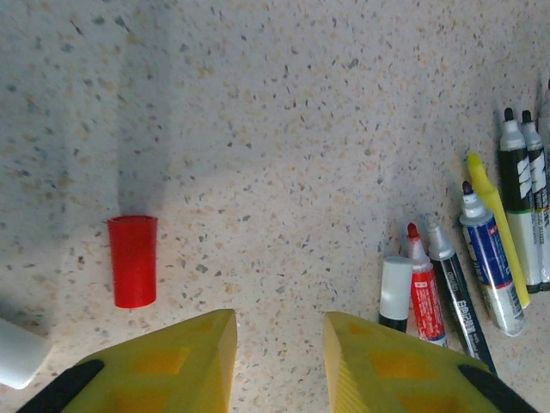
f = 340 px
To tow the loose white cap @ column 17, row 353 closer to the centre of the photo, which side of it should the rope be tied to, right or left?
right
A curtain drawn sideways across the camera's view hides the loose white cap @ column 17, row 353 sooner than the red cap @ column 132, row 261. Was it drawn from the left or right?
left
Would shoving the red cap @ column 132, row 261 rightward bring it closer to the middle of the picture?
yes
